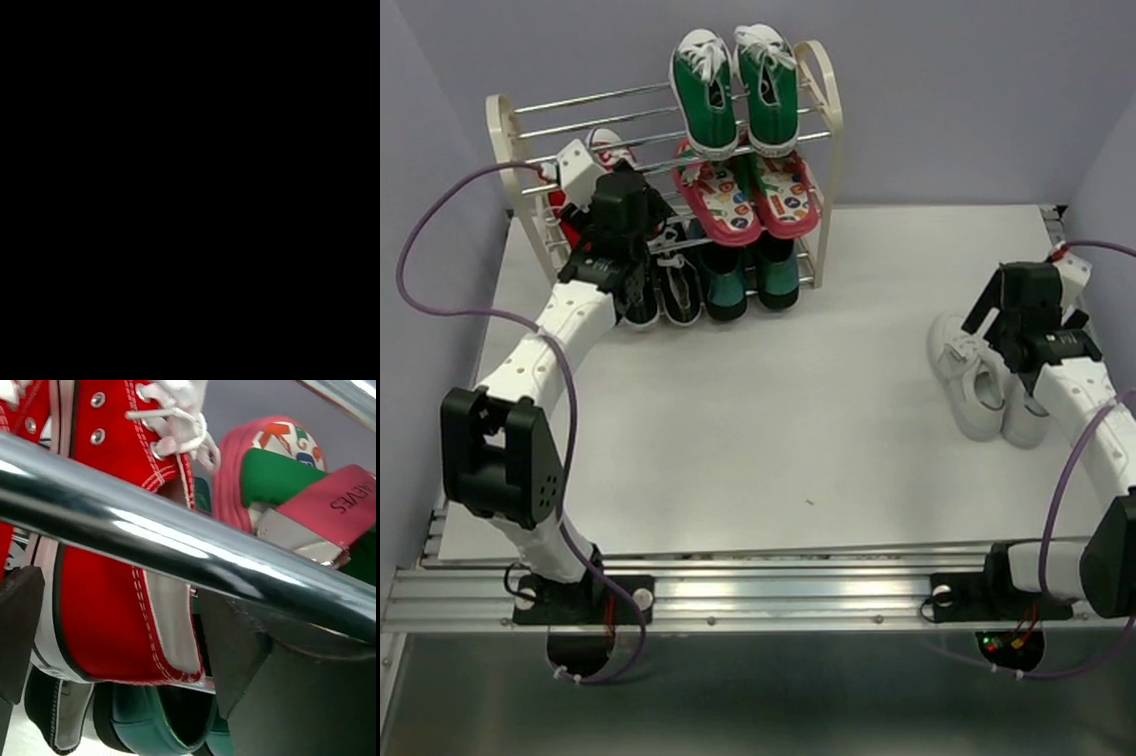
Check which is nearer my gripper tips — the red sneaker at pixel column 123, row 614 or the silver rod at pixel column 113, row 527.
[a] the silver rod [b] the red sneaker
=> b
